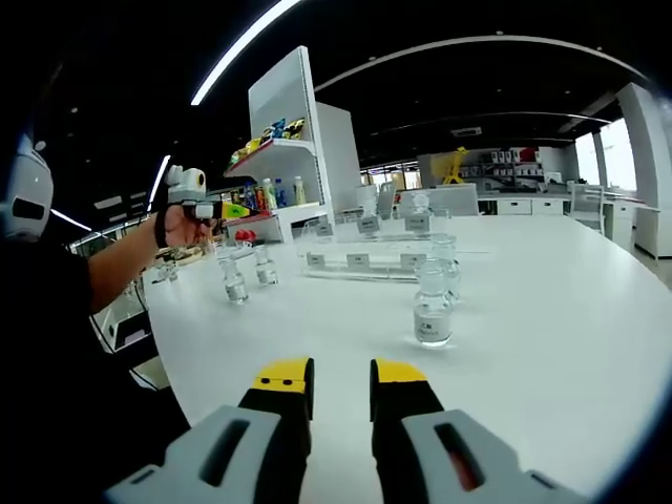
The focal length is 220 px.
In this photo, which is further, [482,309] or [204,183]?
[204,183]

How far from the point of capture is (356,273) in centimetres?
44.6

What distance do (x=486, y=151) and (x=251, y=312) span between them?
5918 mm

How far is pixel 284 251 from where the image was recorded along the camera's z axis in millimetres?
862

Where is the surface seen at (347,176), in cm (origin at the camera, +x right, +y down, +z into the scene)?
(3.8, -121.3, 339.0)

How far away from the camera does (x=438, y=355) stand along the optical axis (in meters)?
0.19

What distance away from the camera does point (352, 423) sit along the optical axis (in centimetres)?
13.6

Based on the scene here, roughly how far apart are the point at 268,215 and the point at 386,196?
1207 mm

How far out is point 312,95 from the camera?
1145 mm

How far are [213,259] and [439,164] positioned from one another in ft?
8.43

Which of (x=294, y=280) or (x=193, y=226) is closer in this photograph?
(x=193, y=226)

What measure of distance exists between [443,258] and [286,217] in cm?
91.5

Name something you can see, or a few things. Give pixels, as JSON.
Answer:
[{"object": "clear reagent bottle", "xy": [431, 307]}, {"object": "clear rack", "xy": [361, 252]}, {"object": "white table", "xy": [546, 315]}]

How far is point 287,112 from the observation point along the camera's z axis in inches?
48.58

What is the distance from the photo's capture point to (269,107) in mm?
1320

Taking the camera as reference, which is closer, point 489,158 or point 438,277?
point 438,277

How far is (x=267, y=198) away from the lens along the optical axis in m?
1.09

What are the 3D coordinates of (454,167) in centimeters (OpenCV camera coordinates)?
(130.3, -101.8, 226.5)
